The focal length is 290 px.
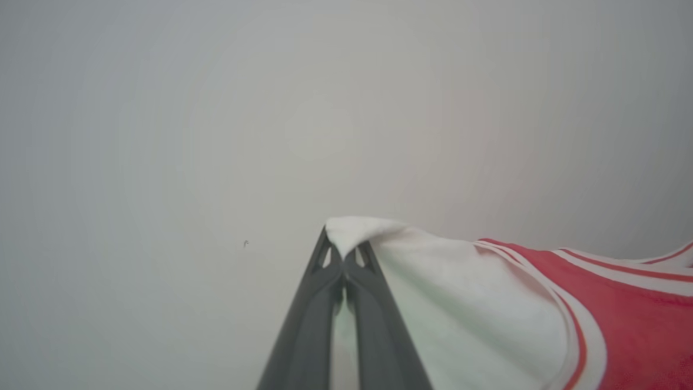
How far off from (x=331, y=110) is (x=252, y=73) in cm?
11.2

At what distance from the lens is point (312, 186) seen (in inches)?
15.43

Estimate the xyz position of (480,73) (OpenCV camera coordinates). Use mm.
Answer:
(198, -179, 410)

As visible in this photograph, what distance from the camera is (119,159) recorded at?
1.136ft

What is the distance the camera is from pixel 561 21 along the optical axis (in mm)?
393

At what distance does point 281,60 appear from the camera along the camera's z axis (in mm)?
369

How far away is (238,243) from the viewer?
0.383 metres

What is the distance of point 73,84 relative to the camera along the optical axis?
0.329 meters

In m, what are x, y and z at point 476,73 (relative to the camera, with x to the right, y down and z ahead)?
(0.191, -0.178, 0.410)

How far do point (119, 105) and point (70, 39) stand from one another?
0.098m

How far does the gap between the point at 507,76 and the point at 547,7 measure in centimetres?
11.5

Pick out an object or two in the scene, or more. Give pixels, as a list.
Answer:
- white sleeve (456, 306)

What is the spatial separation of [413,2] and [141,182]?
44.0 cm

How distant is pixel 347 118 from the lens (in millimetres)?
397

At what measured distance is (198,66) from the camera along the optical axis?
0.353 meters
